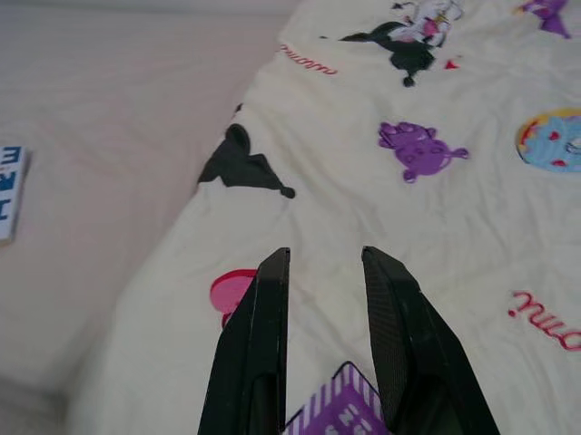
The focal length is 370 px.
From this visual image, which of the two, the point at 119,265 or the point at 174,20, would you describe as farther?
the point at 174,20

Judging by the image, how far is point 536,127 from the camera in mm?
477

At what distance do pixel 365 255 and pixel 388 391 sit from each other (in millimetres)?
43

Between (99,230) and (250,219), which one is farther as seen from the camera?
(99,230)

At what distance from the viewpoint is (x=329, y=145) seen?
0.49m

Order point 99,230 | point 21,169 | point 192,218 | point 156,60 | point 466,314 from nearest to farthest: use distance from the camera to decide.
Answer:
1. point 466,314
2. point 192,218
3. point 99,230
4. point 21,169
5. point 156,60

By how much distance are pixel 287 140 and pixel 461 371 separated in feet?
1.47

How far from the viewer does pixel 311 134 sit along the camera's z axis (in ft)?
1.64

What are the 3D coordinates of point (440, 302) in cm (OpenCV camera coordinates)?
(14.0, 8.2, 34.4)

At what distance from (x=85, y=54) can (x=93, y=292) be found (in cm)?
67.1

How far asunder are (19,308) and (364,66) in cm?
58.7

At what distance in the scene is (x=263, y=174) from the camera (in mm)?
463

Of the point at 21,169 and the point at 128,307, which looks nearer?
the point at 128,307

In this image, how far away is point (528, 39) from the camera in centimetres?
60.3

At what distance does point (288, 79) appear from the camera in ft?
1.93

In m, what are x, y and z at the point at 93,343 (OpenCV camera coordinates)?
(-0.212, 0.140, 0.399)

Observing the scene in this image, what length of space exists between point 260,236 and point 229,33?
64.4cm

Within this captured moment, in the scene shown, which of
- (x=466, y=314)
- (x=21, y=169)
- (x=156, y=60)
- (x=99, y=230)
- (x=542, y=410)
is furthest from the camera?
(x=156, y=60)

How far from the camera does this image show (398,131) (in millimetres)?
498

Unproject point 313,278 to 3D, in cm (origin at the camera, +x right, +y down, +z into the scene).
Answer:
(2.3, 6.2, 36.1)

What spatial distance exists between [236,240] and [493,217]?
0.28 m

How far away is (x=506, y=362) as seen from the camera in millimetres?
304

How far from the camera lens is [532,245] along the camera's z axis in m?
0.37
